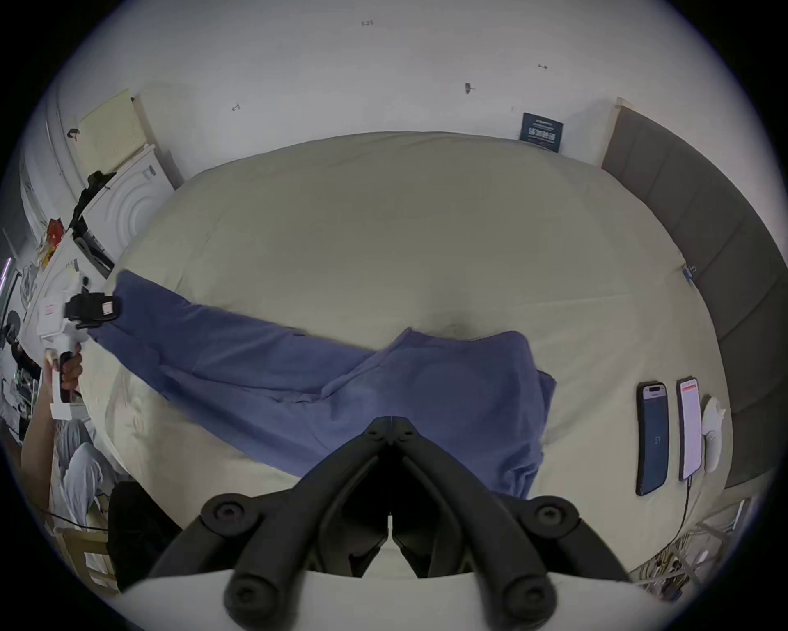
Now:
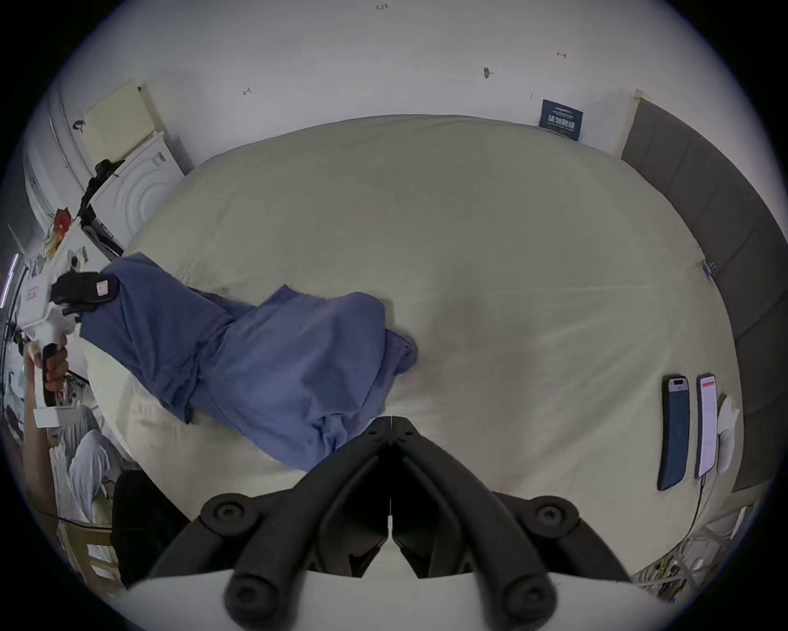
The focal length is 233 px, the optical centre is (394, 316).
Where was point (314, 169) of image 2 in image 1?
[300, 188]
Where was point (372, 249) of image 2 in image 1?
[353, 269]
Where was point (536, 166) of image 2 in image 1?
[515, 181]
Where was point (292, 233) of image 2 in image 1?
[278, 253]
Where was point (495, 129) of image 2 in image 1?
[477, 144]
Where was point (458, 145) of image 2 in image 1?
[440, 162]
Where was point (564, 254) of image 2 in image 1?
[538, 267]
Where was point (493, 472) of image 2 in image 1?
hidden
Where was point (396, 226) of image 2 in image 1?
[376, 246]
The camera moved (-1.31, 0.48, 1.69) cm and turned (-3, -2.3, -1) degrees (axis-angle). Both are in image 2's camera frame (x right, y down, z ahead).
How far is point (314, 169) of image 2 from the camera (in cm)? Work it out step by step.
Match in image 1: (300, 188)
Lens distortion: too large to triangulate
Depth by eye ≈ 42.7 cm
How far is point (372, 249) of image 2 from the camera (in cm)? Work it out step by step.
Match in image 1: (353, 269)
Lens distortion: small
With the camera's turn undone = (353, 269) rotated by (3, 2.3, 1) degrees = (363, 256)
Parallax in x = 363 − 372 = -9 px, too small to triangulate
Depth by eye ≈ 28.0 cm
